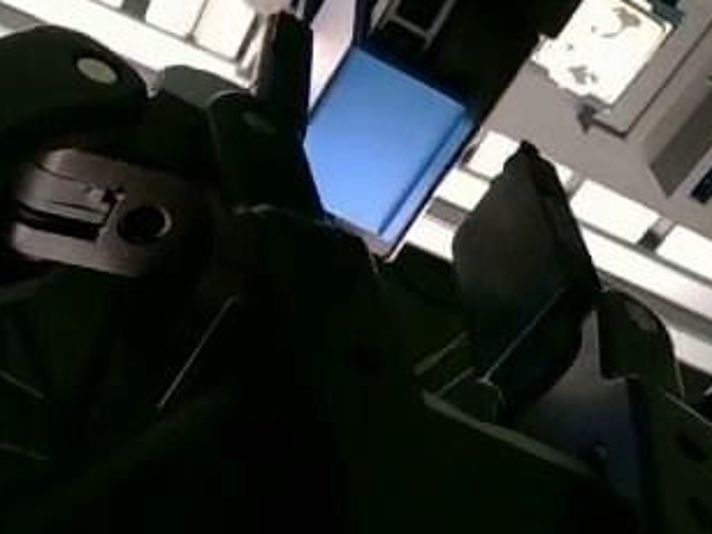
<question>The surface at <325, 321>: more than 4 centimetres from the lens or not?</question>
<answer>Yes</answer>
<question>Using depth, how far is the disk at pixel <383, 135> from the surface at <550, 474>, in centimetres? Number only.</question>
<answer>6.2</answer>
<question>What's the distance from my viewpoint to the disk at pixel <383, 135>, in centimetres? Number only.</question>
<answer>13.5</answer>
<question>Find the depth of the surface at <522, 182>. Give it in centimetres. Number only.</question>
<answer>14.9</answer>
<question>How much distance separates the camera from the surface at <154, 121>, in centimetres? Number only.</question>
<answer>11.1</answer>
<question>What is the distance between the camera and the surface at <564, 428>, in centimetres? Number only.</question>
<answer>10.9</answer>
